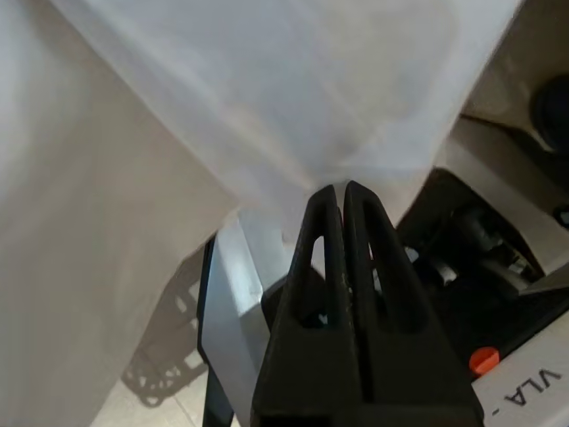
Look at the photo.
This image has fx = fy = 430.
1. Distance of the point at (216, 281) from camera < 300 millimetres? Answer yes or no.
no
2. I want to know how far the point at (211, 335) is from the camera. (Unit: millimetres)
507 millimetres
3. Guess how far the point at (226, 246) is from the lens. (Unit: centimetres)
48.1 centimetres
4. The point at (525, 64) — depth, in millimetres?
687 millimetres
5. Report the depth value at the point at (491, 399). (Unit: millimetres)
255 millimetres
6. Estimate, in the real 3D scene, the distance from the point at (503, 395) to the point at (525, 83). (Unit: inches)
24.0 inches
